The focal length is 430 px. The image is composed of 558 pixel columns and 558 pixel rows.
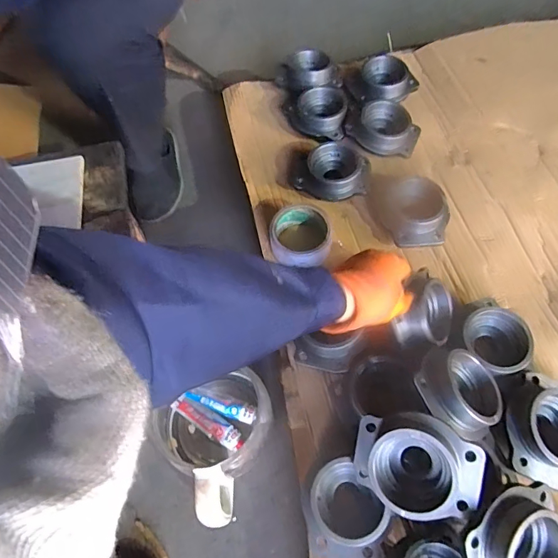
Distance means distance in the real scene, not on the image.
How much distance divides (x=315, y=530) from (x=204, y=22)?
1297 mm

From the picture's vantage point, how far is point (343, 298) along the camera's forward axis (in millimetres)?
396

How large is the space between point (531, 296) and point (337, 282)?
390 millimetres

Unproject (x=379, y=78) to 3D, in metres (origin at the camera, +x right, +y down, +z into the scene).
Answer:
(0.193, -0.385, 0.820)

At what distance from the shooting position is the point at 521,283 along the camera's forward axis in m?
0.642

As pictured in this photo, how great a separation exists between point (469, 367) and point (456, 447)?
10.5 centimetres

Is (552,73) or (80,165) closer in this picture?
(80,165)

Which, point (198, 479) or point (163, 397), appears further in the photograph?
point (198, 479)

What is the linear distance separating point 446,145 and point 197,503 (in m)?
0.692

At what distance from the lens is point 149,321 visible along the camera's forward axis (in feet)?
0.825

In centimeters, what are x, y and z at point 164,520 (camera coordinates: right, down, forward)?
(-16.8, 35.5, 62.7)

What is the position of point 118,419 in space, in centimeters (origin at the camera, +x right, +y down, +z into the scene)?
(-4.7, 4.1, 12.4)

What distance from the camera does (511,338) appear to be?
21.60 inches

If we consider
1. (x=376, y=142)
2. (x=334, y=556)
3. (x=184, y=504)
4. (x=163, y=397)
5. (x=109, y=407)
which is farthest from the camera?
(x=376, y=142)

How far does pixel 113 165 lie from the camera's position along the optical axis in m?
0.576

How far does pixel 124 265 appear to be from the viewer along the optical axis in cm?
25.2

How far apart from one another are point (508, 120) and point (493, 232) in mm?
240

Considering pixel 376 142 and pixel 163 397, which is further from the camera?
pixel 376 142

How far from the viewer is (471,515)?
16.61 inches

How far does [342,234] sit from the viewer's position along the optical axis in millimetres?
698

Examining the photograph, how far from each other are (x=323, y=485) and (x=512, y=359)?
0.284 metres

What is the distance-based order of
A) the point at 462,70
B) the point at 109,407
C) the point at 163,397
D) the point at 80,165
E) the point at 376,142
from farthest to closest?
the point at 462,70
the point at 376,142
the point at 80,165
the point at 163,397
the point at 109,407

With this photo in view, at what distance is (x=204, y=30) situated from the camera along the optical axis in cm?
122.6
